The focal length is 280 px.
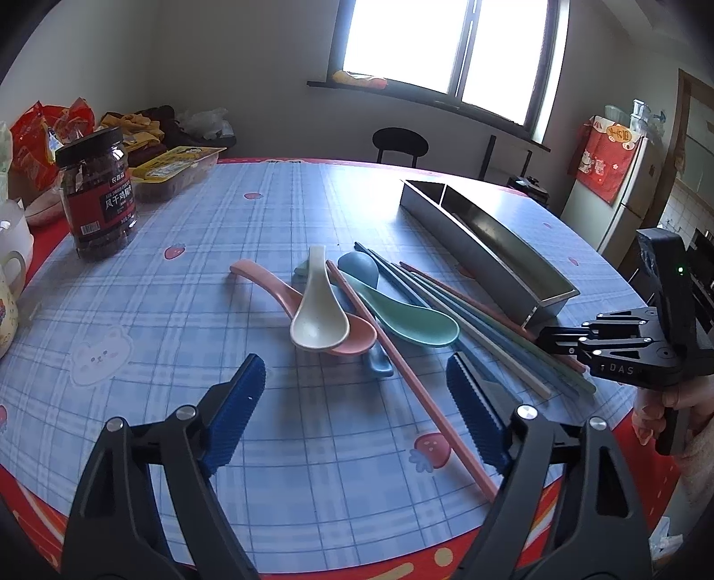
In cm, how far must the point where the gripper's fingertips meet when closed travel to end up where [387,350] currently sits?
4.9

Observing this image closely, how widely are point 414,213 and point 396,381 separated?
271 mm

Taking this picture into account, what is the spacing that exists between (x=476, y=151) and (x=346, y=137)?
0.764 metres

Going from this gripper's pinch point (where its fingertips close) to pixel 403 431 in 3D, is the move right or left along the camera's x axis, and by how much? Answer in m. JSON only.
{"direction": "right", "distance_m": 0.028}

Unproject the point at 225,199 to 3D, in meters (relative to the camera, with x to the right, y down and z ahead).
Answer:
(-0.189, -0.124, 0.348)

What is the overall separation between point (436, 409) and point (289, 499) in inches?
3.85

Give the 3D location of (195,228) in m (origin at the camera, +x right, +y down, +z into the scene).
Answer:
(-0.192, -0.069, 0.282)

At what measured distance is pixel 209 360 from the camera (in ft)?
0.532

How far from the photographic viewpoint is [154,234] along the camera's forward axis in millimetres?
260

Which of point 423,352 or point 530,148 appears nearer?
point 423,352

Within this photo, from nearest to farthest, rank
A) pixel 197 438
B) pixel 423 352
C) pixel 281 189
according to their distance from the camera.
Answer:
1. pixel 197 438
2. pixel 423 352
3. pixel 281 189

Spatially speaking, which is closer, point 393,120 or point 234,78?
point 234,78

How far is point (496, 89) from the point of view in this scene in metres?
1.218

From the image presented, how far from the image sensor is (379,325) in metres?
0.203

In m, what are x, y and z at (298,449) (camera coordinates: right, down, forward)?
(-0.032, 0.090, 0.130)

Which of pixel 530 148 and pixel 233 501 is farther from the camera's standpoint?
pixel 530 148

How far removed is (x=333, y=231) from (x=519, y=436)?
11.26 inches

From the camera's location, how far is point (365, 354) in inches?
7.01

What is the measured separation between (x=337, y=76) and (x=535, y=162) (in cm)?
137.1

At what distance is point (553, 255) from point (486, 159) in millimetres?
1274

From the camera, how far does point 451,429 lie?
0.138 meters

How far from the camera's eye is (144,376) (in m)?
0.138

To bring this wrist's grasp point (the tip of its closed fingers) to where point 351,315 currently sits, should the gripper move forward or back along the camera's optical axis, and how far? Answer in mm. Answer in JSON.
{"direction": "forward", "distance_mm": 63}

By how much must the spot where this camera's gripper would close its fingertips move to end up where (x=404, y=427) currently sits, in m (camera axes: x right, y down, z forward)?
(0.029, 0.051, 0.019)

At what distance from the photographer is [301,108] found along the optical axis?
1031mm

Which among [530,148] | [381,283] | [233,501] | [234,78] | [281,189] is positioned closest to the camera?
[233,501]

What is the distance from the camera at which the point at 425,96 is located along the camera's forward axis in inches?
45.21
